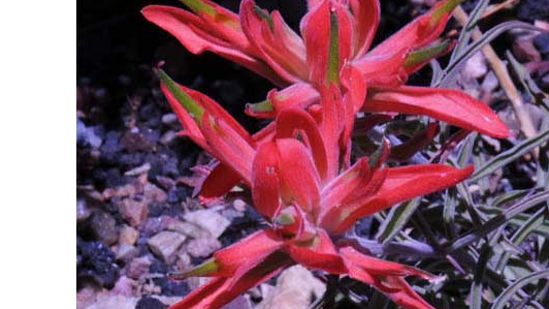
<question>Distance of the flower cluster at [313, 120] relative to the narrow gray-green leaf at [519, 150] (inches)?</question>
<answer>2.4</answer>
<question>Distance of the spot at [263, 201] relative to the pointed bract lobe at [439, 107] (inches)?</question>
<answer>1.2</answer>
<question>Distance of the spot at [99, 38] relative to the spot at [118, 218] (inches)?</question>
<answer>1.7</answer>
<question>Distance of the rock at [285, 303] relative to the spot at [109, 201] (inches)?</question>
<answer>1.8</answer>
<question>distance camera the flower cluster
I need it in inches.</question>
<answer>6.8</answer>
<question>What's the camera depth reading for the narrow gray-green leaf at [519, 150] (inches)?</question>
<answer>8.8</answer>
